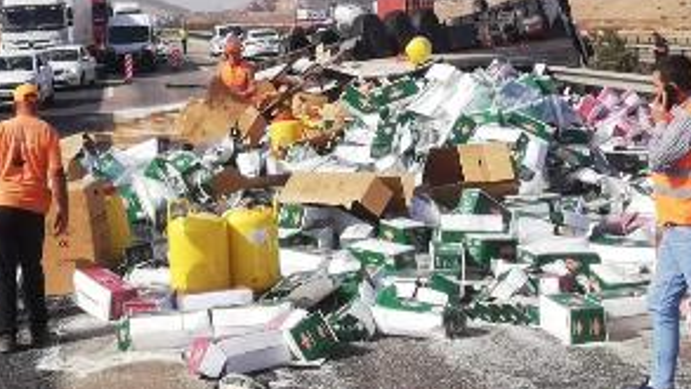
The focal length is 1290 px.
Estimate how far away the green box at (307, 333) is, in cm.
770.3
